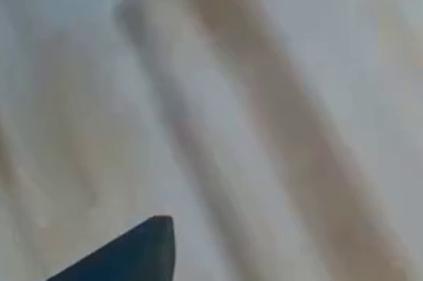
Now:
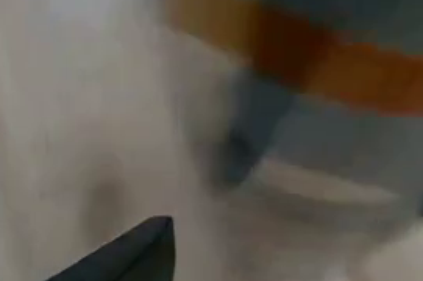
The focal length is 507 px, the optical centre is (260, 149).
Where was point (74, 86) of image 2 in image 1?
out of view
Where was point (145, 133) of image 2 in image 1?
out of view
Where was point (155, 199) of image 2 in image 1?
out of view
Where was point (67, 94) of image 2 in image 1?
out of view
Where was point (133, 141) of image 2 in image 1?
out of view
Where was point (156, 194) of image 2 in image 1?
out of view
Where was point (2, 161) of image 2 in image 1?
out of view
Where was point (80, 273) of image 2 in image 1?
on the gripper
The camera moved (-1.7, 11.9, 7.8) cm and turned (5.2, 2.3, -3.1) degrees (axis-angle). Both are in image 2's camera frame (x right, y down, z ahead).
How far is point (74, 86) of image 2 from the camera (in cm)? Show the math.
In image 1: out of view, so can't triangulate
Depth by eye ≈ 18.6 cm
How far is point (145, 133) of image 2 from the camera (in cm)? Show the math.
In image 1: out of view, so can't triangulate
Depth by eye ≈ 18.0 cm
